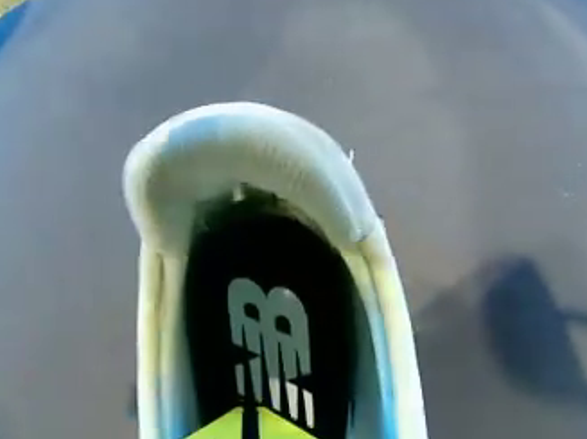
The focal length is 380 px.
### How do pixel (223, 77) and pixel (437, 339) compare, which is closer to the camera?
Pixel (437, 339)

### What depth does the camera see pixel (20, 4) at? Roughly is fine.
Approx. 236 millimetres

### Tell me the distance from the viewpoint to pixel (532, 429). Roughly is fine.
Approx. 154 millimetres

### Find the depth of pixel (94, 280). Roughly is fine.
Approx. 180 millimetres

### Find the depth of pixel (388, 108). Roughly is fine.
Approx. 194 millimetres

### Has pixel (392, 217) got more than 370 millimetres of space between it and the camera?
No

